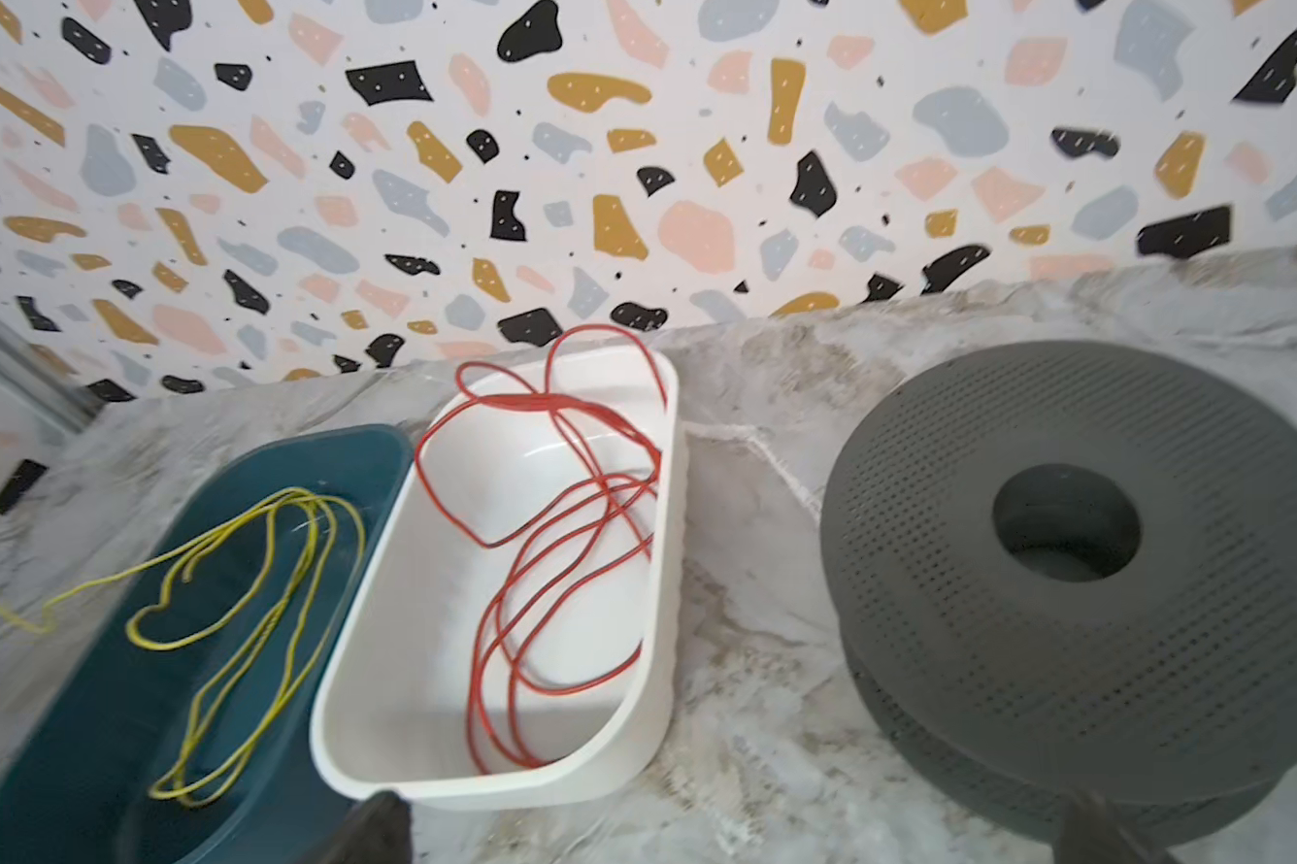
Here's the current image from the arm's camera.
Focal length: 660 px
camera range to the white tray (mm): 253
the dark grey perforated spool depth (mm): 229
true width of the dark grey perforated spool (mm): 205
